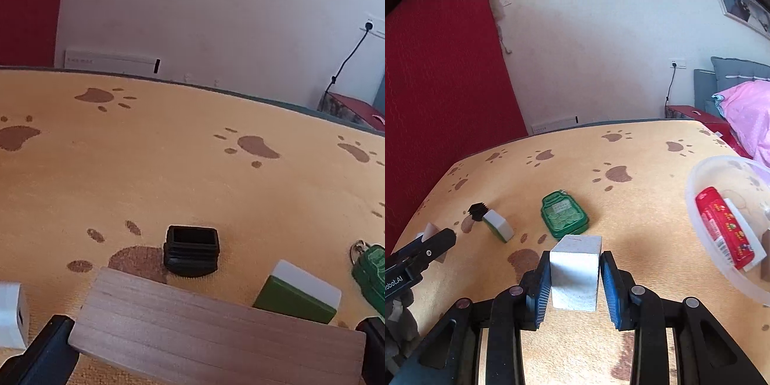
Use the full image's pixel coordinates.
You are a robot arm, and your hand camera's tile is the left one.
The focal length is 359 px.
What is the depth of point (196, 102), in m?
0.391
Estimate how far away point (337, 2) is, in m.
1.341
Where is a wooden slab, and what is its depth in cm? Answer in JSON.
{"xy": [218, 350], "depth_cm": 10.0}
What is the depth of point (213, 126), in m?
0.353
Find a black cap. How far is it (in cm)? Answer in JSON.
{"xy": [191, 250], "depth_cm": 18.6}
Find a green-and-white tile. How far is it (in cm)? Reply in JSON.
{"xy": [299, 301], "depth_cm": 17.0}
